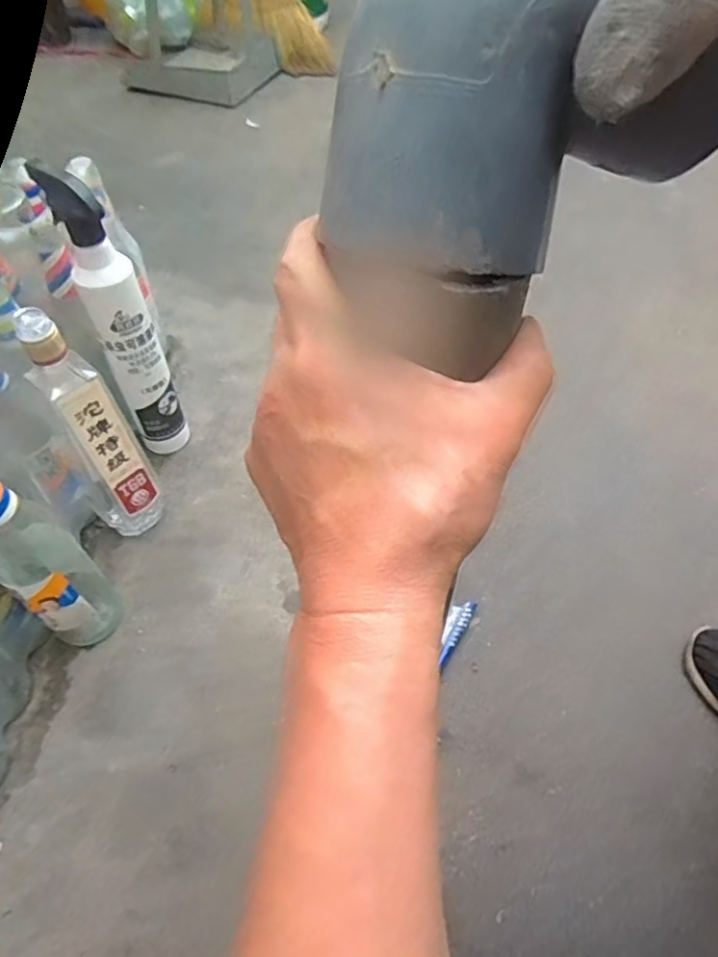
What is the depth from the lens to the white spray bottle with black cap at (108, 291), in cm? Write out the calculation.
Opposite edges: (57, 172), (177, 452)
Actual size across the line of sight ≈ 32.9 cm
Apparent size = √((177 - 57)² + (452 - 172)²) = 305 px
Focal length ≈ 600 px
Depth = focal length × actual size / apparent size = 600 × 32.9 / 305 = 64.7 cm
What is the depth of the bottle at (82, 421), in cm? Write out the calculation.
Opposite edges: (28, 308), (145, 532)
Actual size across the line of sight ≈ 25.0 cm
Apparent size = √((145 - 28)² + (532 - 308)²) = 253 px
Depth = focal length × actual size / apparent size = 600 × 25.0 / 253 = 59.3 cm
